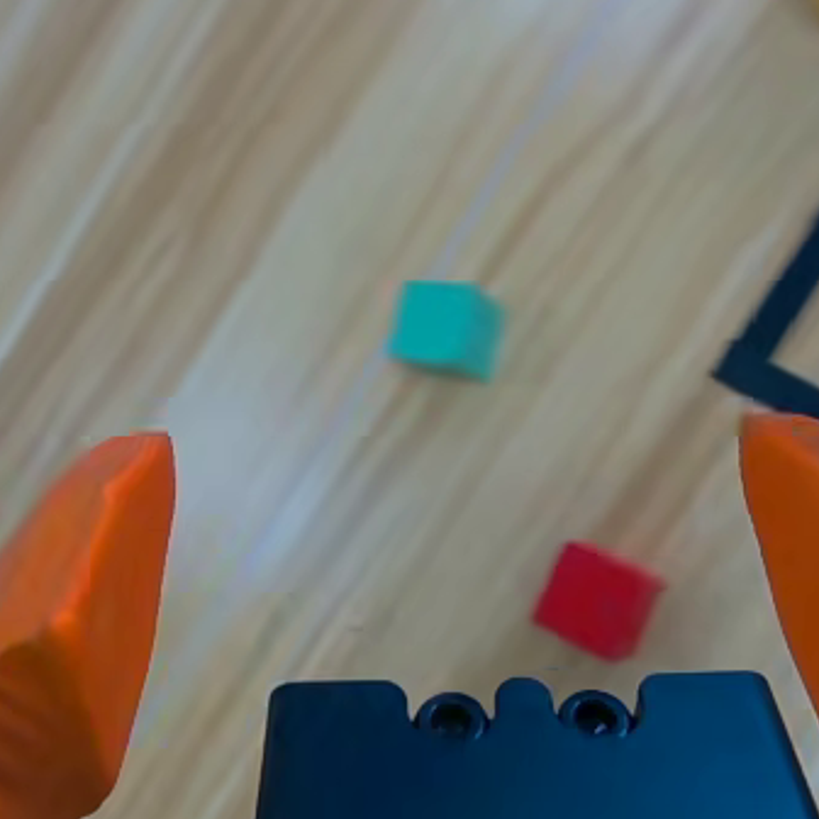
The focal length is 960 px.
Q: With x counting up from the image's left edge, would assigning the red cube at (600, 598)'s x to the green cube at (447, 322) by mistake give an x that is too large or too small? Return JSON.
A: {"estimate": "too large"}
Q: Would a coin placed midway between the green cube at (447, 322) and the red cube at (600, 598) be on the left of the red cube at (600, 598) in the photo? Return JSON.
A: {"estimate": "yes"}
